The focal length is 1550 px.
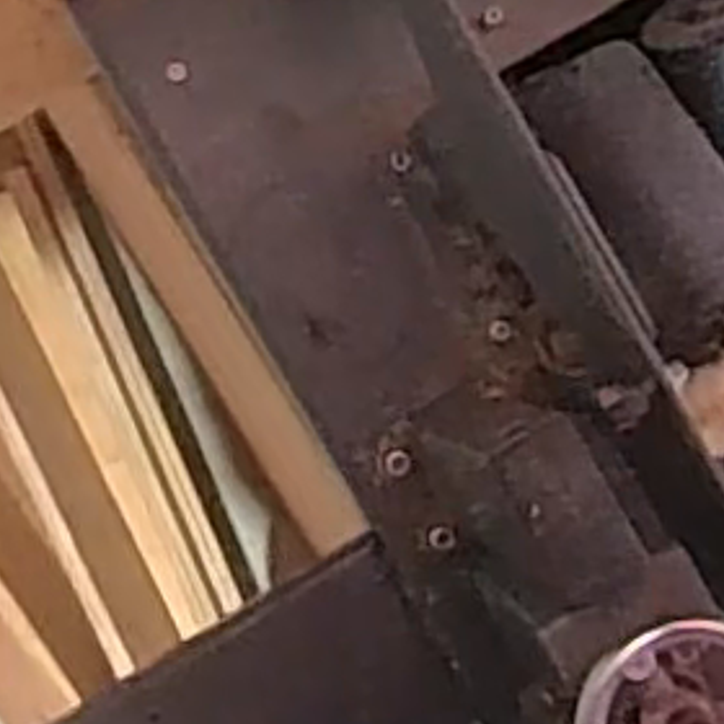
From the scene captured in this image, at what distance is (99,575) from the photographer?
4.265 feet

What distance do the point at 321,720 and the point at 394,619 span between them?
0.057 meters

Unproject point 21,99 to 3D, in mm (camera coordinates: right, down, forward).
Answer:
(-175, -135, 806)

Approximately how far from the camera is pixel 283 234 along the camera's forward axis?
706 mm

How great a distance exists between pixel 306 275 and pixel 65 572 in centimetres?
64.0

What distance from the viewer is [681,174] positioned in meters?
0.634

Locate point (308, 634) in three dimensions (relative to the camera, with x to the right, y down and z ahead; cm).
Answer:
(-2.4, 12.5, 71.1)

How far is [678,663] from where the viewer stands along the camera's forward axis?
0.515 metres

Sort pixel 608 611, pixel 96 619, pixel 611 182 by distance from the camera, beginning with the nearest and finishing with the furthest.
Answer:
pixel 608 611 → pixel 611 182 → pixel 96 619

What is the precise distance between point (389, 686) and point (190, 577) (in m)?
0.609

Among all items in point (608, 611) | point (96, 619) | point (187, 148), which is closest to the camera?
point (608, 611)

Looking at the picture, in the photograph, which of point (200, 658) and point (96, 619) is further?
point (96, 619)

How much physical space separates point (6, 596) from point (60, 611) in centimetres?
4.9

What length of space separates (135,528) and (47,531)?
0.318ft

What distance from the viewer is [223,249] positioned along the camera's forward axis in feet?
2.311

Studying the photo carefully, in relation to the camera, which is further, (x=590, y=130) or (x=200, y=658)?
(x=200, y=658)

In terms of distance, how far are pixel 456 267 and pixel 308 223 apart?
0.229ft

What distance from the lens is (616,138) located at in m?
0.635

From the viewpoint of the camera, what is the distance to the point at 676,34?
2.251 ft

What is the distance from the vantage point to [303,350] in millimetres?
709

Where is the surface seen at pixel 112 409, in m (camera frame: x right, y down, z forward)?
(-0.208, 0.040, 1.302)

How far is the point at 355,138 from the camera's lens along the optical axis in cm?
70.2
